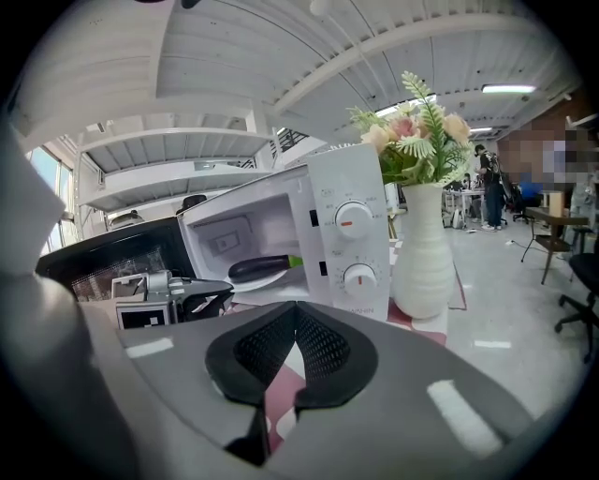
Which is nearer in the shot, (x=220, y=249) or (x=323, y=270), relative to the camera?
(x=323, y=270)

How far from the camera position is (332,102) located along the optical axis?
7.037ft

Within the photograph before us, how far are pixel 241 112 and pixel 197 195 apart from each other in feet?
4.871

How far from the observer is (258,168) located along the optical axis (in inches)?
75.59

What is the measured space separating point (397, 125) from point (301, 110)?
3146mm

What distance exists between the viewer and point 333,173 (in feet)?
0.472

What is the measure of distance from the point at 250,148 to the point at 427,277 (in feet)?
6.631

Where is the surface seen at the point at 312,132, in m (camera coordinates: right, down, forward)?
(0.287, -2.234, 2.844)

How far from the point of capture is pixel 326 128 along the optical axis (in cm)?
313.5

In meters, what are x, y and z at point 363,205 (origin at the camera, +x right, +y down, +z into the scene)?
(0.063, -0.025, 0.132)

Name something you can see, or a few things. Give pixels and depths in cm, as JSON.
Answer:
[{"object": "eggplant", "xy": [262, 268], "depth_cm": 28.2}]

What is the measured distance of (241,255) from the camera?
48.8 centimetres

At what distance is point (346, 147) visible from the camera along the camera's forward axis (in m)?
0.132

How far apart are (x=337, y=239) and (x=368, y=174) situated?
0.256ft

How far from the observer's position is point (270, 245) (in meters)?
0.554

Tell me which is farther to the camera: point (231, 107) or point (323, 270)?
point (231, 107)

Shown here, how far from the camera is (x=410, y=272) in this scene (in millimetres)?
157

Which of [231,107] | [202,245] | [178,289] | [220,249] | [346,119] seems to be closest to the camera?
[178,289]
